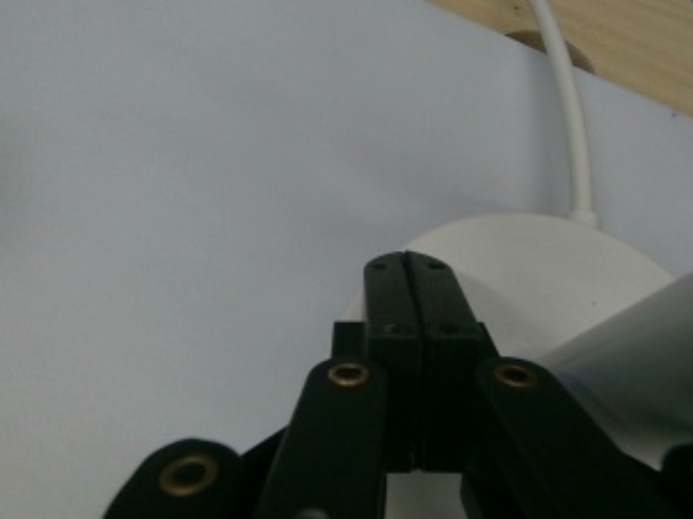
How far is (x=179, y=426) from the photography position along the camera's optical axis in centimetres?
13.1

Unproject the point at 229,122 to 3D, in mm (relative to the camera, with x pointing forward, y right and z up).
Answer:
(172, -40, 47)

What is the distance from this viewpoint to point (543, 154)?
6.70 inches

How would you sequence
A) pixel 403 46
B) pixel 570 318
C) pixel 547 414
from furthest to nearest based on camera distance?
pixel 403 46 → pixel 570 318 → pixel 547 414

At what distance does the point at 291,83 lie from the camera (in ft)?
0.59

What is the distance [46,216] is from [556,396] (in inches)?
6.08

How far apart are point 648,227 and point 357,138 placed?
10.0 cm

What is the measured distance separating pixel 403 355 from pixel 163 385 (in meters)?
0.09

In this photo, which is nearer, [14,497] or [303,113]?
[14,497]

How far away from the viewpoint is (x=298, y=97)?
0.18 m

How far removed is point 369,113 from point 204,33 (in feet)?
0.23

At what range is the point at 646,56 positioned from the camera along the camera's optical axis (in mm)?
214

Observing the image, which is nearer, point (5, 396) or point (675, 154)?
point (5, 396)

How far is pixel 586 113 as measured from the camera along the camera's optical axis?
178 mm

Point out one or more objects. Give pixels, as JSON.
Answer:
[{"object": "white cord", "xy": [566, 110]}]

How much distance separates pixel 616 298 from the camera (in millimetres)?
124

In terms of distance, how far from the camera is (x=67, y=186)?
15.9 centimetres

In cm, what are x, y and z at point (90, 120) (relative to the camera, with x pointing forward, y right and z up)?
(17.0, -8.8, 4.8)
